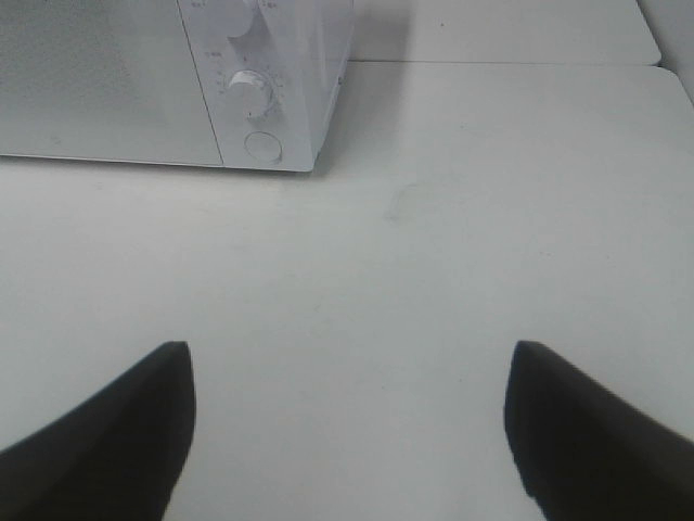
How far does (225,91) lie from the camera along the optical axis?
481 mm

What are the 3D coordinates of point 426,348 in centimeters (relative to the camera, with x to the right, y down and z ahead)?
(6.0, 8.3, 40.9)

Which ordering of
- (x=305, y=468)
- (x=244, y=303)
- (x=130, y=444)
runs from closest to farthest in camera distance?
(x=130, y=444)
(x=305, y=468)
(x=244, y=303)

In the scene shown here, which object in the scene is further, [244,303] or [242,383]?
[244,303]

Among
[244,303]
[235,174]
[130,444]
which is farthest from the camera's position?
[235,174]

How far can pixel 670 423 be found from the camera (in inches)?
14.19

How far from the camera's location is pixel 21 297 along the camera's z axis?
1.533 ft

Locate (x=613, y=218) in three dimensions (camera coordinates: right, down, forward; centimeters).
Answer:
(24.0, -1.9, 49.3)

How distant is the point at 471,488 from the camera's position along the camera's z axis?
0.338 meters

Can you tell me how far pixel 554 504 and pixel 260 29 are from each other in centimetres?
41.0

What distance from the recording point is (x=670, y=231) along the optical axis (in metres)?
0.479

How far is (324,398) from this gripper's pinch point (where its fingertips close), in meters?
0.278

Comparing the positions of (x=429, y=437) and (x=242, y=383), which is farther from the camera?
(x=242, y=383)

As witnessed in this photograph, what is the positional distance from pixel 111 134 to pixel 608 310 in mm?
479

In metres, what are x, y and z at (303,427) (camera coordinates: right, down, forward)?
(-0.030, 0.129, 0.372)

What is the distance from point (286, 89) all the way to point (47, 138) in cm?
27.1

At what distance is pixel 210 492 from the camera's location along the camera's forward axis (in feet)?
1.137

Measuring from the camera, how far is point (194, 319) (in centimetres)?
44.1

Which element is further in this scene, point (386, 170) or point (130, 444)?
point (386, 170)

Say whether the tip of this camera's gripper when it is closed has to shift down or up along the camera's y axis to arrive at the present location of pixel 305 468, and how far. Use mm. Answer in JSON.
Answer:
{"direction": "down", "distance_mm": 117}

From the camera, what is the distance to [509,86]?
654 millimetres

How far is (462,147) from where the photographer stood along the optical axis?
1.895 ft

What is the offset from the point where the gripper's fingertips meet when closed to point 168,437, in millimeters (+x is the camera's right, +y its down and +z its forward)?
(-36, 8, -12)

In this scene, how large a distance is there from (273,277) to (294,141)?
133mm

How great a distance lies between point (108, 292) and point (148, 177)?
15.3cm

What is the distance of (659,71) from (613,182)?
0.234m

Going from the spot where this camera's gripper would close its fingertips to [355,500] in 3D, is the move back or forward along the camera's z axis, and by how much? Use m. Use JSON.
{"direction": "forward", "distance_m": 0.216}
